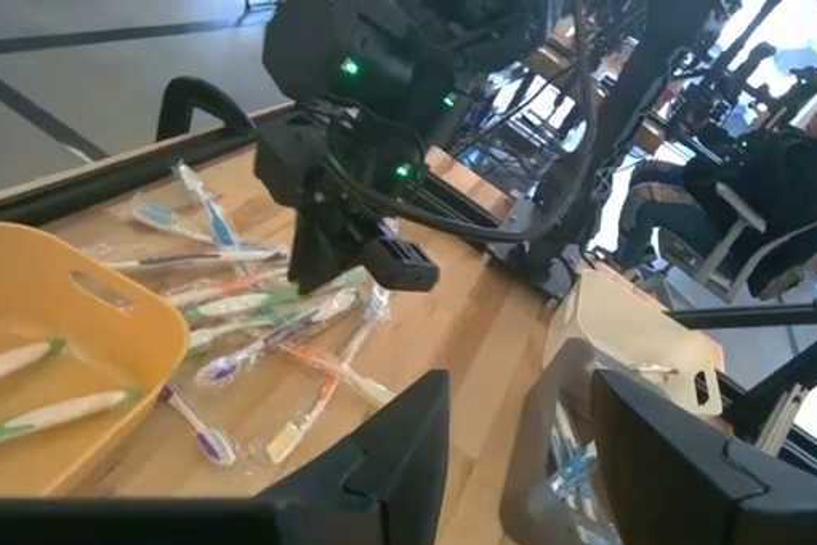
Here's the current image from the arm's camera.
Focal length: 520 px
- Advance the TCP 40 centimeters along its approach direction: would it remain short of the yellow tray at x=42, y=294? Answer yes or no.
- no
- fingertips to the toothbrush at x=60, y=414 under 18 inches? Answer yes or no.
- yes
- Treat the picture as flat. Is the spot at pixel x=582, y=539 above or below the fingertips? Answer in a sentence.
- In the picture, the spot at pixel x=582, y=539 is below the fingertips.
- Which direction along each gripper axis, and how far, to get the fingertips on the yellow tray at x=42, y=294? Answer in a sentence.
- You'd move 30.1 centimeters to the left, 6.0 centimeters down and 22.0 centimeters forward.
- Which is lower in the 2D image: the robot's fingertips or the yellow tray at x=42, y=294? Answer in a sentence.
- In the 2D image, the robot's fingertips appear lower than the yellow tray at x=42, y=294.
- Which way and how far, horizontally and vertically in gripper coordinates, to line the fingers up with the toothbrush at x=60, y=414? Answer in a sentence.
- It's 26.8 centimeters to the left and 12.0 centimeters down in the gripper's frame.
